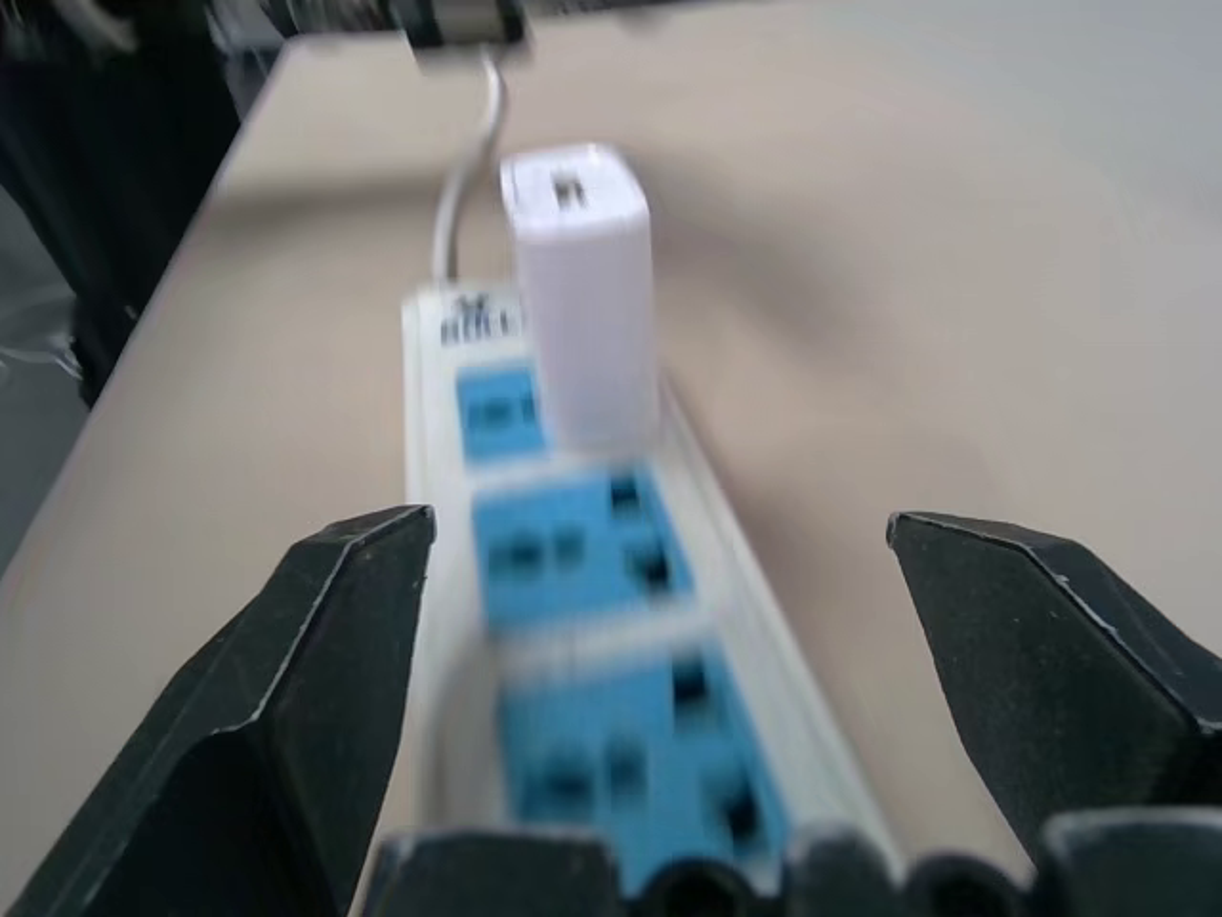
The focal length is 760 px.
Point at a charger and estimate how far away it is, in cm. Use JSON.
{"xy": [577, 308], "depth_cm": 13.4}
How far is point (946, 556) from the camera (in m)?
0.091
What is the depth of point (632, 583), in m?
0.129
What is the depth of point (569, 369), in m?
0.141
